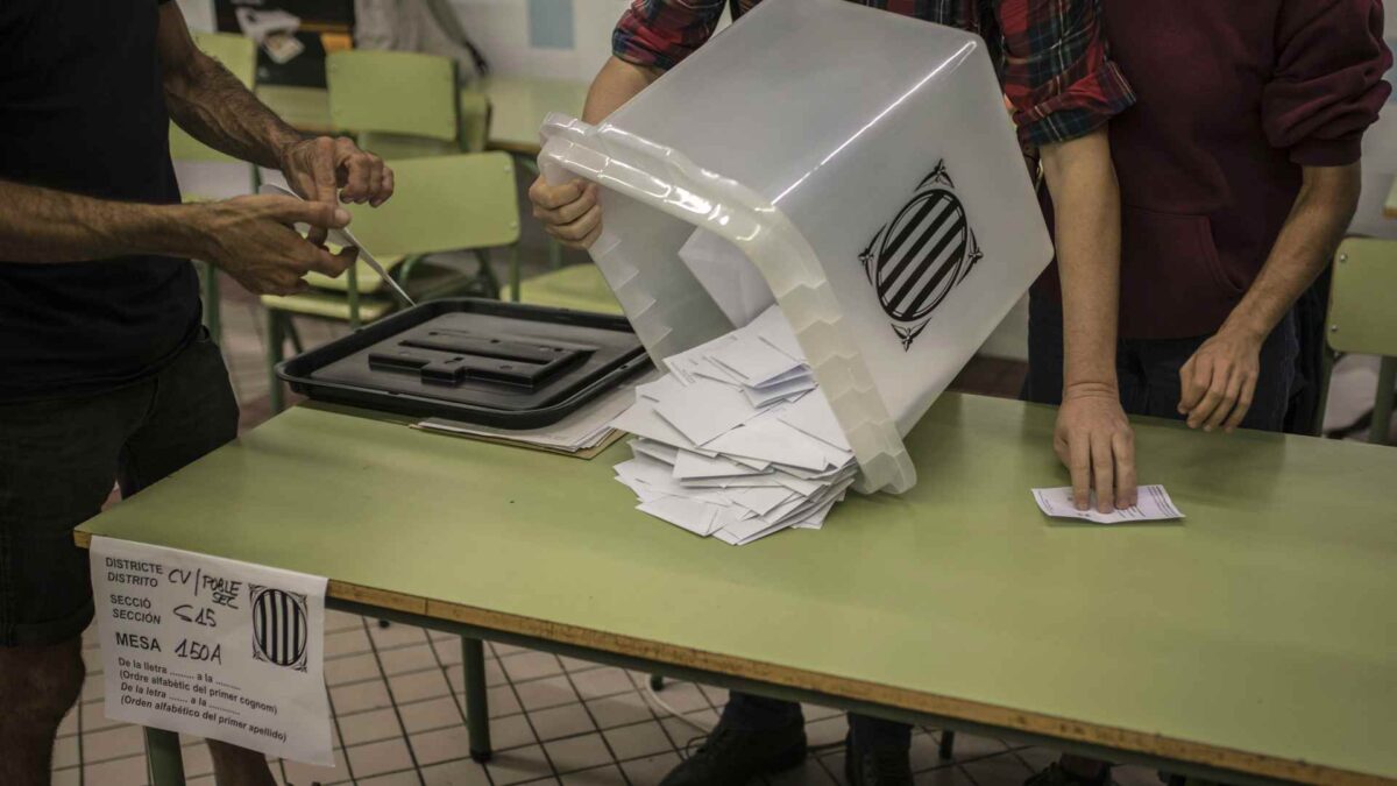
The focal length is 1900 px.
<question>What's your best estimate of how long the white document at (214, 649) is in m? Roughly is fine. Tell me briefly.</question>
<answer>Maybe 0.3 metres.</answer>
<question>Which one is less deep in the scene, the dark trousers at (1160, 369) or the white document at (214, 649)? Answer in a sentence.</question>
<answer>It looks like the white document is nearer.</answer>
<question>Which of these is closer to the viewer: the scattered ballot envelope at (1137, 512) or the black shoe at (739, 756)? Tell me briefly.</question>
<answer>Going with the scattered ballot envelope.</answer>
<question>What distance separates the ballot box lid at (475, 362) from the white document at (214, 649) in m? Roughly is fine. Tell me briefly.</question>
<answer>Approximately 0.5 metres.</answer>
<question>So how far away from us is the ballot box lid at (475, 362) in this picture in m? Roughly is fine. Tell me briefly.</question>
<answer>2.5 metres from the camera.</answer>
